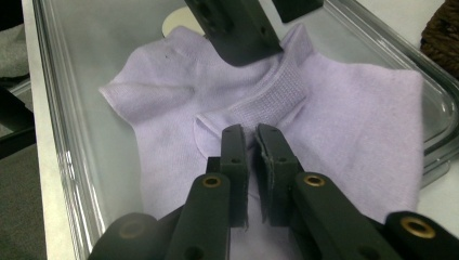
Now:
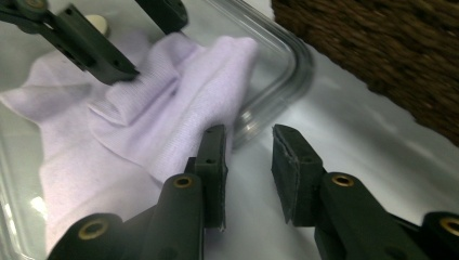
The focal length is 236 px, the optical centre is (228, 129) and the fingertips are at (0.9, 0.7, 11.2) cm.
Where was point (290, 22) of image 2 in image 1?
[452, 60]
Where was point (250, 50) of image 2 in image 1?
[421, 88]
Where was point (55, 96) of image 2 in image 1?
[159, 99]
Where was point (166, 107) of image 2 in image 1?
[288, 133]
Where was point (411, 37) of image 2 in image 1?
out of view
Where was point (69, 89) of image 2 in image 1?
[173, 92]
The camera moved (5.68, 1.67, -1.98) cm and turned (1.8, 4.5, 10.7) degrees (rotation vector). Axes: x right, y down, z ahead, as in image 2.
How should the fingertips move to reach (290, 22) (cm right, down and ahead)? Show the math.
Match in image 1: (452, 60)
Lens distortion: small
With the camera's turn undone = (452, 60) rotated by (-1.8, -4.5, -10.7) degrees = (403, 36)
Disparity in x = 403 - 290 = 113 px
Pixels from centre = 403 - 228 = 175 px
Depth = (focal length · move right - pixels from centre · move ahead) / disparity = (236 · 5.68 - 175 · (-1.98)) / 113 = (1340.48 - (-346.5)) / 113 = 1686.98 / 113 = 14.9 cm
Right of the camera = (x - centre x) · depth / focal length = (290 - 228) · 14.9 / 236 = 3.9 cm
Down from the camera = (y - centre y) · depth / focal length = (22 - 129) · 14.9 / 236 = -6.8 cm
Offset = (right, down, depth) - fingertips = (3.9, -6.8, 14.9) - (0.9, 0.7, 11.2) = (3.0, -7.5, 3.7) cm
Between the fingers? no
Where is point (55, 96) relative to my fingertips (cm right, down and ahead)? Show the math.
Match in image 1: (159, 99)
Lens distortion: small
With the camera's turn undone = (159, 99) rotated by (-1.8, -4.5, -10.7) degrees = (135, 121)
Disparity in x = 135 - 55 = 80 px
Pixels from centre = 135 - 228 = -93 px
Depth = (focal length · move right - pixels from centre · move ahead) / disparity = (236 · 5.68 - (-93) · (-1.98)) / 80 = (1340.48 - 184.14) / 80 = 1156.34 / 80 = 14.5 cm
Right of the camera ≈ -10.8 cm
Down from the camera ≈ -2.0 cm
Offset = (right, down, depth) - fingertips = (-10.8, -2.0, 14.5) - (0.9, 0.7, 11.2) = (-11.7, -2.7, 3.3) cm
Between the fingers? no
